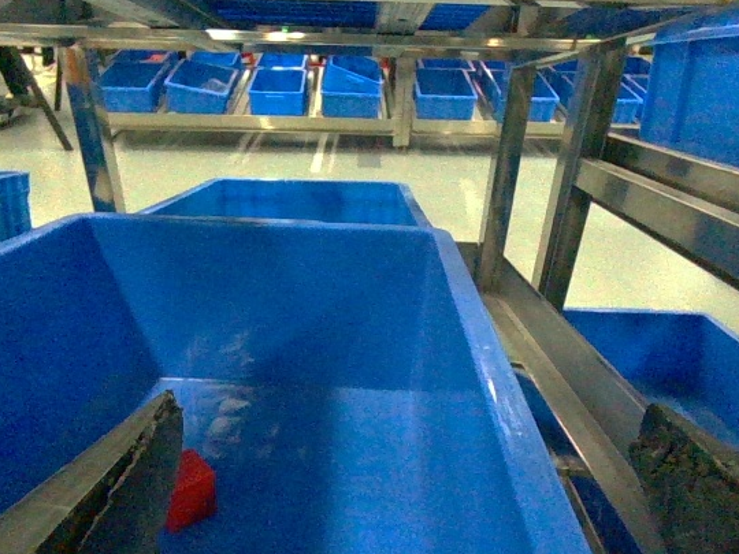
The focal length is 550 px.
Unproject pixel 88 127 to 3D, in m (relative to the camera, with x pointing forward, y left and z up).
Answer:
(0.864, 0.445, 0.236)

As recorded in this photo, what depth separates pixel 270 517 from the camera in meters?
0.393

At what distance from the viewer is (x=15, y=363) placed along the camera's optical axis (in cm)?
41.4

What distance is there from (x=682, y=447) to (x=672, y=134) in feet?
3.003

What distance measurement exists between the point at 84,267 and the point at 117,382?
0.123 meters

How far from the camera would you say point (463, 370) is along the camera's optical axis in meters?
0.299

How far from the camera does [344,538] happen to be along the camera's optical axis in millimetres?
378

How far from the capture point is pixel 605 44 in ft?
2.471

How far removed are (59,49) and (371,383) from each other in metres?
0.695

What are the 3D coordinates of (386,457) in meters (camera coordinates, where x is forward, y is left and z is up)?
(0.464, -0.014, -0.154)

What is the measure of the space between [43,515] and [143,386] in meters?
0.528

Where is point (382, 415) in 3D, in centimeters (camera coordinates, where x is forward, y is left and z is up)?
(51.9, -1.2, -13.1)

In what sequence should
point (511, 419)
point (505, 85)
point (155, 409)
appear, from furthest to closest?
point (505, 85) → point (511, 419) → point (155, 409)

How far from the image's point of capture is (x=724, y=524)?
0.077m

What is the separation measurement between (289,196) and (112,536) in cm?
89.7

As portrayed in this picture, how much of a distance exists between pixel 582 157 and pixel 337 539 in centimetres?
68.9

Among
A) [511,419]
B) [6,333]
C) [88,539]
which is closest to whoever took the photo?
[88,539]

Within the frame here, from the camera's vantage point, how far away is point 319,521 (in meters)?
0.393

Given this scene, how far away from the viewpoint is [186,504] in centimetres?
37.0

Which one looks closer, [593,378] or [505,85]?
[593,378]

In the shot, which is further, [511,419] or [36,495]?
[511,419]

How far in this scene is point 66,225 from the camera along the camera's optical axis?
490 mm

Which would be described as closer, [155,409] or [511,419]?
[155,409]
